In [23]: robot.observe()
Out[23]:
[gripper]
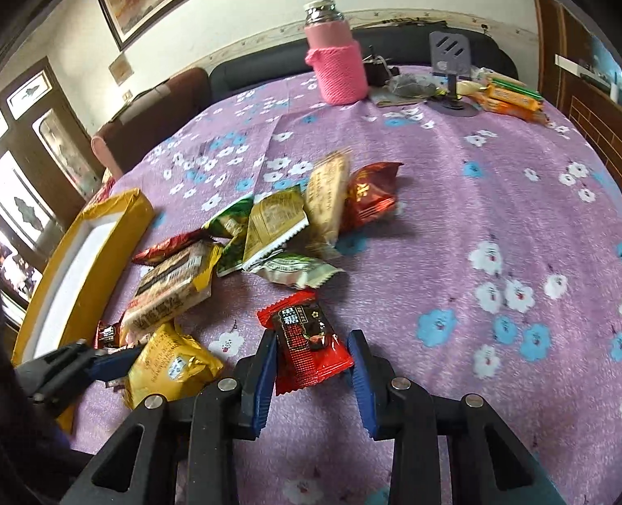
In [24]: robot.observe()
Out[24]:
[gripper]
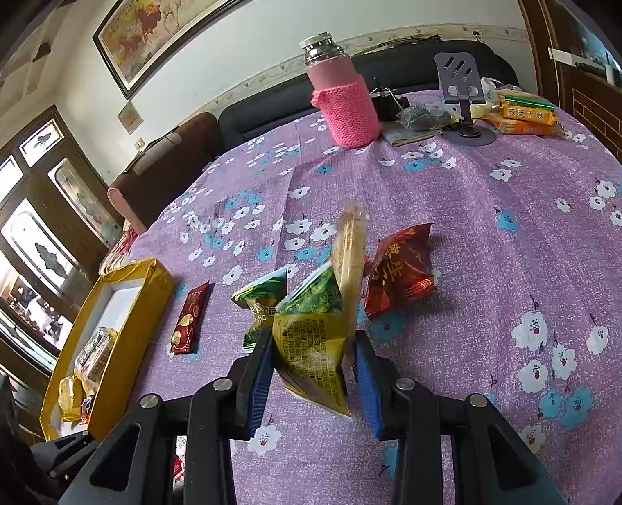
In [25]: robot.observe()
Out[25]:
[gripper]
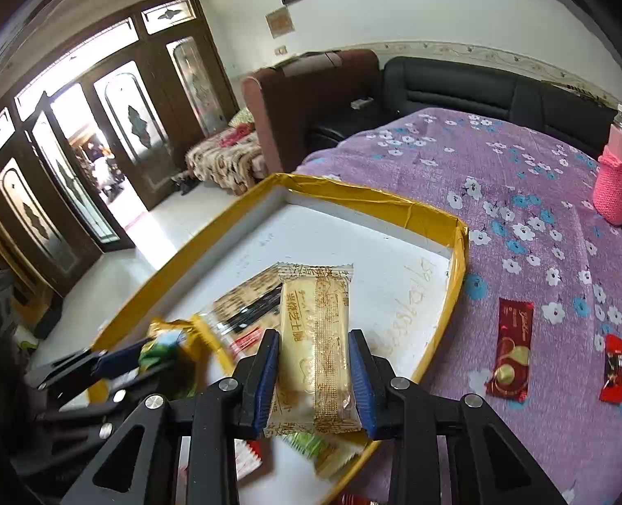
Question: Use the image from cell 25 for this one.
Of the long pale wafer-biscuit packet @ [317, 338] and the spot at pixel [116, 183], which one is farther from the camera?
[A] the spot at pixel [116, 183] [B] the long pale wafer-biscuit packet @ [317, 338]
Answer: [A] the spot at pixel [116, 183]

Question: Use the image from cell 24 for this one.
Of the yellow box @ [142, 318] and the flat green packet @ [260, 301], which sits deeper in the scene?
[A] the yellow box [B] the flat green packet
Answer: [A] the yellow box

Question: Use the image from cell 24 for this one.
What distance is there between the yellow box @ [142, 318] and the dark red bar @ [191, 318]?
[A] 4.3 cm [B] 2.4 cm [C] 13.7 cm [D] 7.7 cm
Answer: [D] 7.7 cm

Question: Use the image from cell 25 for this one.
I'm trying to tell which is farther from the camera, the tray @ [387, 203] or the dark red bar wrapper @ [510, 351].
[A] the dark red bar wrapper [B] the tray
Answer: [B] the tray

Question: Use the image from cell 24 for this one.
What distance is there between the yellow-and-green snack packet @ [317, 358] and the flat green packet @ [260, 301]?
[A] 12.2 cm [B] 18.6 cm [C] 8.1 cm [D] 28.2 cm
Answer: [C] 8.1 cm

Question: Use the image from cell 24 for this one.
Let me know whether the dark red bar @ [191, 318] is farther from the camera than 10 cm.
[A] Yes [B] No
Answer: [A] Yes

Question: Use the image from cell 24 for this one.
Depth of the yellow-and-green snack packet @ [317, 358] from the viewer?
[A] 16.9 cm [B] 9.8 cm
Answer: [B] 9.8 cm

